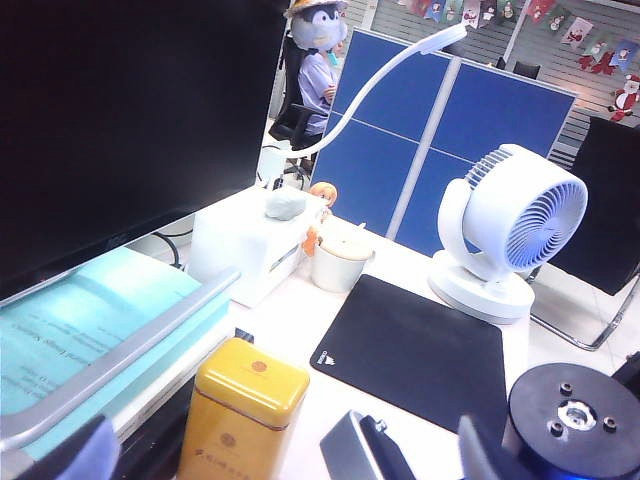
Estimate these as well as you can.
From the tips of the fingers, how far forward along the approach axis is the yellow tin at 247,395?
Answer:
Roughly 18.6 centimeters.
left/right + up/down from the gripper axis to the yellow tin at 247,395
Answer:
Move the gripper 5.5 centimeters to the left and 19.7 centimeters down.
